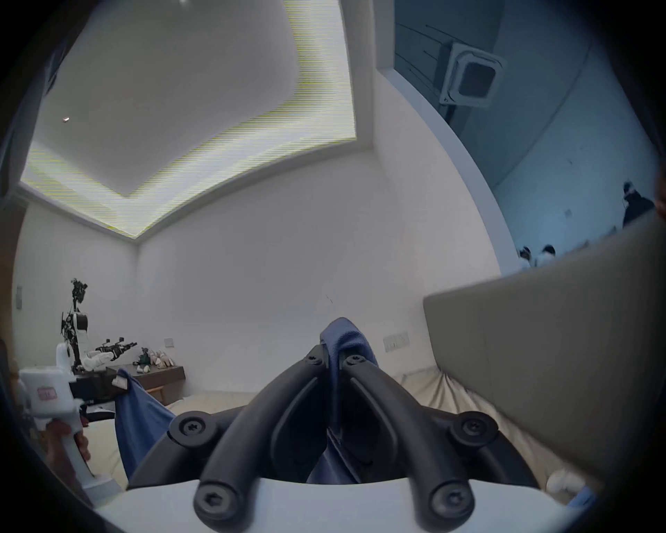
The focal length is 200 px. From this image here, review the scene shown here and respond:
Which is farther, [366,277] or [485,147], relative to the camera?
[485,147]

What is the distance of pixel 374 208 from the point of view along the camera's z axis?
1496mm

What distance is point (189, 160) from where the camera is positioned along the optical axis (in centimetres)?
137.3

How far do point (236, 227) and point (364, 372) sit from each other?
1860 mm

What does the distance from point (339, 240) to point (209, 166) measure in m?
1.459

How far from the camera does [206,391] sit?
133.4cm

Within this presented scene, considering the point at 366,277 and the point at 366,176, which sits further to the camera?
the point at 366,176

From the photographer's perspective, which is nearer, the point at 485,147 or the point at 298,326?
the point at 298,326

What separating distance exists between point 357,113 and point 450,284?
137.4 centimetres

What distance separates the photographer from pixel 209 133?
119.8 cm

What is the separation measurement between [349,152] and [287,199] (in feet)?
2.359

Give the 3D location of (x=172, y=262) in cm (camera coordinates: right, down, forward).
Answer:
(-176.6, -4.9, 171.7)

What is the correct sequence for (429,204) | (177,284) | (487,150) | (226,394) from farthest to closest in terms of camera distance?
(487,150) > (177,284) > (226,394) > (429,204)

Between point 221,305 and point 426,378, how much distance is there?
166.4cm

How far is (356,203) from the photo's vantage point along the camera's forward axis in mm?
1526

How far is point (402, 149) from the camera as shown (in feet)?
3.322

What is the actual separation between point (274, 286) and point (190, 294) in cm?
94.5

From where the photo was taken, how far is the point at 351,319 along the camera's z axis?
4.441 feet

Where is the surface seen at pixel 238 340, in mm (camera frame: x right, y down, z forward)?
(-779, 603, 1435)

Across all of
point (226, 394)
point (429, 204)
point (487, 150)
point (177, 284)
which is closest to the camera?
point (429, 204)

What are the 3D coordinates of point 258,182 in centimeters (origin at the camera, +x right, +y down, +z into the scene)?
(-72.0, -82.7, 172.6)

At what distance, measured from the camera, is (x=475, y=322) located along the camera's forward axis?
22.89 inches

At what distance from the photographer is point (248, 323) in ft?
4.764
